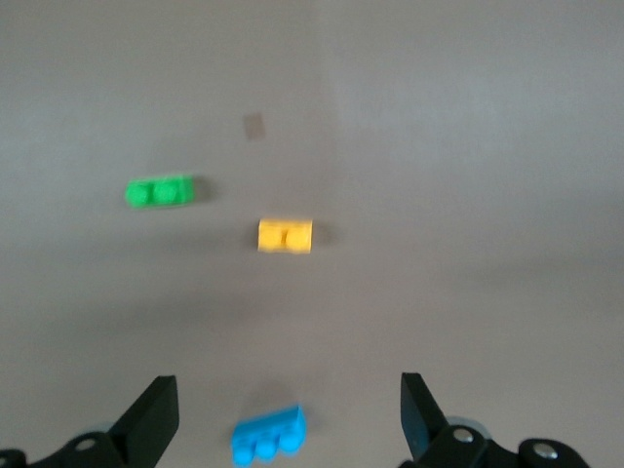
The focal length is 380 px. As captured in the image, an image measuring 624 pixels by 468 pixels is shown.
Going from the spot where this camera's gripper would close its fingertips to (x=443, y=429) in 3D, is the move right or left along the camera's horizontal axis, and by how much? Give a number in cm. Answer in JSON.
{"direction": "right", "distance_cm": 4.8}

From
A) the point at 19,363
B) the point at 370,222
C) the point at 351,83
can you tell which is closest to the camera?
the point at 351,83

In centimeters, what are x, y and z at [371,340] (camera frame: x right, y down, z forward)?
(7.7, 13.9, 51.1)

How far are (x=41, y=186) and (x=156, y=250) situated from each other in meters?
0.160

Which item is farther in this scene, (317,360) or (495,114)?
(317,360)

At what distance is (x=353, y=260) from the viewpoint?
489mm

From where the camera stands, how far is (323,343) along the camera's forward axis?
51.2cm

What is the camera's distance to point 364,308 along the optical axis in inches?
19.76

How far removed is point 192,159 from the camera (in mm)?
463

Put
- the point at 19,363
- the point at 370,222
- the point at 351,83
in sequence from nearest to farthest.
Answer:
the point at 351,83, the point at 370,222, the point at 19,363

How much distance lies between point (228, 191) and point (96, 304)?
237 mm

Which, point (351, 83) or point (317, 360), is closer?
point (351, 83)

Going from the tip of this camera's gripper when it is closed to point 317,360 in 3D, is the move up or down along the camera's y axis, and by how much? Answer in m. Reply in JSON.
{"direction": "down", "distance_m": 0.105}

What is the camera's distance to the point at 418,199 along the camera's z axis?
0.473m

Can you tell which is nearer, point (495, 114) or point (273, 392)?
point (495, 114)

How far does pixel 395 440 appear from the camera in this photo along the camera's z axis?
1.780ft

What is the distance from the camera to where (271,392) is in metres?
0.527

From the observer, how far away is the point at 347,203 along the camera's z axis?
0.474m

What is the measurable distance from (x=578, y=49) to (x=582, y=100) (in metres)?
0.059

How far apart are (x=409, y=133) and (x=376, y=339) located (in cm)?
27.2

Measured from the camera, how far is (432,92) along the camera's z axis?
44.7 centimetres

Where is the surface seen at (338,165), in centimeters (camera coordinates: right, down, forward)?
(2.9, -9.0, 46.5)

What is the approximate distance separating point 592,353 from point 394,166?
14.89 inches

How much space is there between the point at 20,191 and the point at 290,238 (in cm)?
34.5

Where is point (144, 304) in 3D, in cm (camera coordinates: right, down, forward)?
(-22.6, 8.8, 50.0)

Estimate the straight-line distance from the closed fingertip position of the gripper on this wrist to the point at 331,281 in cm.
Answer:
33.2

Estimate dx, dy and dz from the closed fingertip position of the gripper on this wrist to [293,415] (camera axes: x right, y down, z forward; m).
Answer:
(-0.019, 0.181, 0.351)
